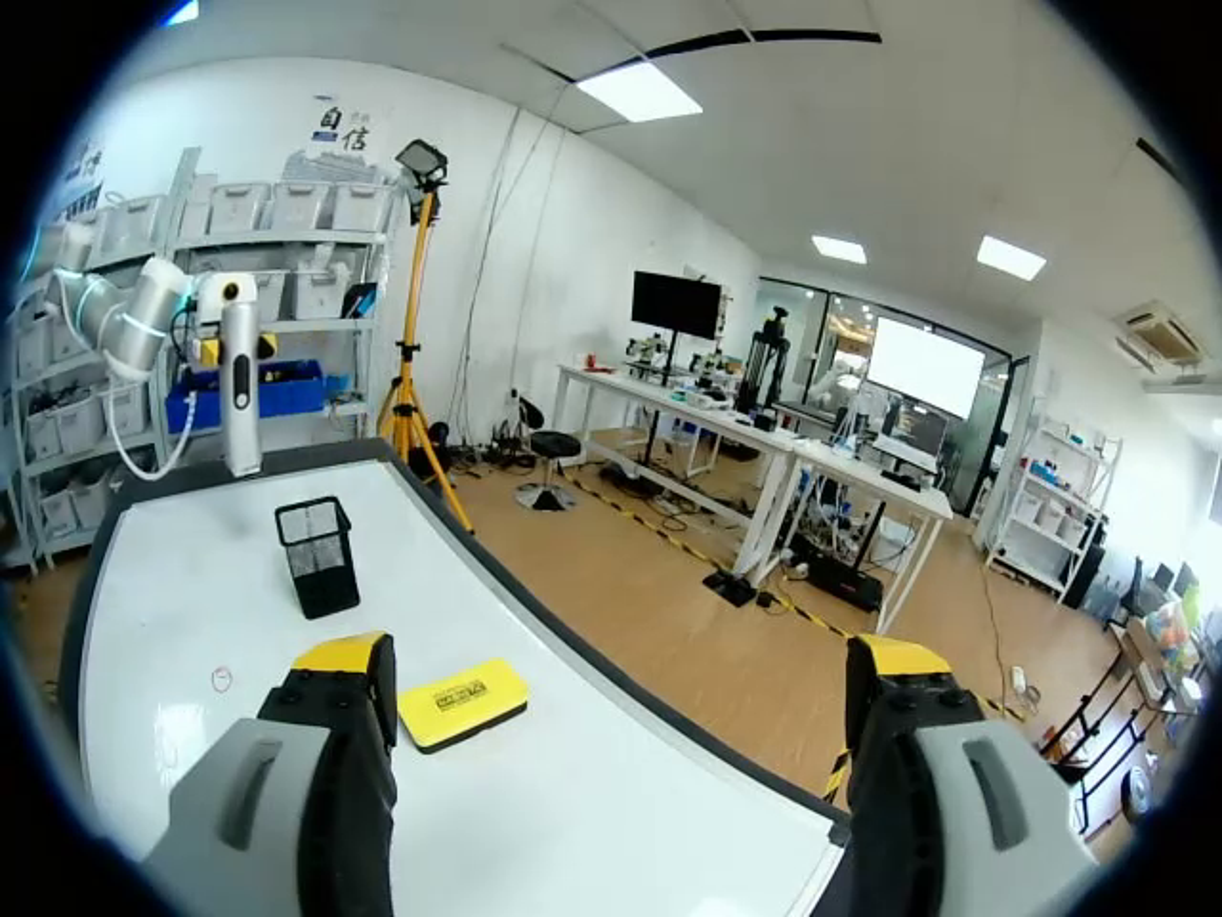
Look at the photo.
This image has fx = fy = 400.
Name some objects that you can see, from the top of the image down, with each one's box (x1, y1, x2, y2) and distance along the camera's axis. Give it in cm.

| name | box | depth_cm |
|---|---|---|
| white storage bin | [332, 183, 391, 231] | 123.3 |
| yellow tripod | [378, 189, 474, 533] | 175.5 |
| black monitor | [632, 271, 722, 340] | 241.6 |
| white projection screen | [867, 317, 983, 418] | 156.9 |
| white desk | [552, 365, 798, 575] | 174.8 |
| white desk | [752, 441, 953, 632] | 128.0 |
| black mesh pen holder | [275, 497, 361, 619] | 34.2 |
| yellow whiteboard eraser | [397, 659, 529, 753] | 24.5 |

